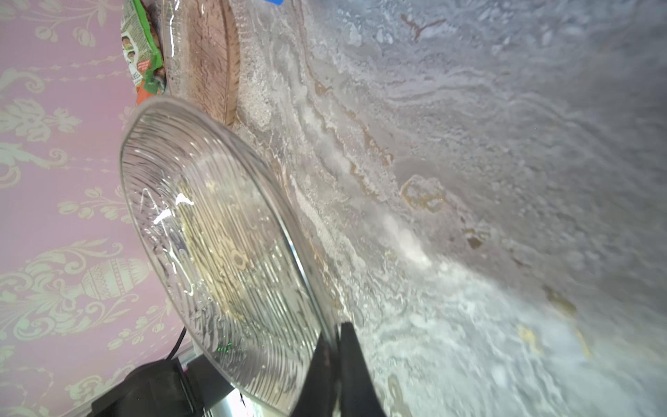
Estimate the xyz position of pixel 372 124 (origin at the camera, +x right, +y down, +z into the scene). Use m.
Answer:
(0.020, -0.039, 0.126)

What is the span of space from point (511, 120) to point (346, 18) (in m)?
0.09

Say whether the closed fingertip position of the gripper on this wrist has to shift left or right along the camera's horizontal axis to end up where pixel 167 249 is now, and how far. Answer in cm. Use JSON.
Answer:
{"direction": "left", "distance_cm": 12.0}

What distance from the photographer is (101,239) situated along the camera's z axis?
1.448 feet

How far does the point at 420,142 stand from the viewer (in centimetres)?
11.1

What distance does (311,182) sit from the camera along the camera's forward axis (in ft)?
0.55

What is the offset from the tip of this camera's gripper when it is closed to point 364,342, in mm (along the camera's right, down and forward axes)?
(22, 42, 72)

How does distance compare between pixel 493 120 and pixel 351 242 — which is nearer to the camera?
pixel 493 120

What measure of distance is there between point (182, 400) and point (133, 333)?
0.39 meters

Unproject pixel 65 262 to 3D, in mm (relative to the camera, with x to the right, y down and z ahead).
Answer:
(-477, 98, 414)

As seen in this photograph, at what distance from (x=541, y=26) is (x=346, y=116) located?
0.280 ft

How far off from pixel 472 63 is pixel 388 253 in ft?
0.31

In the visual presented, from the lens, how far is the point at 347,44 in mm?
126

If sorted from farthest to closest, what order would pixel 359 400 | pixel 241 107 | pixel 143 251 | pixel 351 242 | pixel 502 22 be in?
pixel 143 251 > pixel 241 107 > pixel 351 242 > pixel 502 22 > pixel 359 400

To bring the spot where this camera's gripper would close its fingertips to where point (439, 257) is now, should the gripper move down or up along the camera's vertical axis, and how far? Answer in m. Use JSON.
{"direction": "up", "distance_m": 0.025}

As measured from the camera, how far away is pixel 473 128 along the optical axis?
0.313ft

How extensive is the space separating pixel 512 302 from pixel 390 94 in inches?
4.05

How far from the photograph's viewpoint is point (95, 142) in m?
0.40

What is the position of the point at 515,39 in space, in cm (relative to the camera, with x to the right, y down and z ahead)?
(6.3, -5.3, 8.1)

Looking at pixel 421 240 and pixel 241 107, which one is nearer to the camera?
pixel 421 240

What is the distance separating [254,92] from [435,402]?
0.24 meters

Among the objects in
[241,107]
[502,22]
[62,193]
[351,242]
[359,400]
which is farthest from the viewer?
[62,193]

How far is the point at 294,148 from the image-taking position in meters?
0.17

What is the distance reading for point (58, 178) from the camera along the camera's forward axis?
382mm

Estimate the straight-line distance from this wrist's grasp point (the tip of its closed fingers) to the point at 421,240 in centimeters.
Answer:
6.2

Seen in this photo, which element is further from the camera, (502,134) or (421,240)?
(421,240)

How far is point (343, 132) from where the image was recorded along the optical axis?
0.14 meters
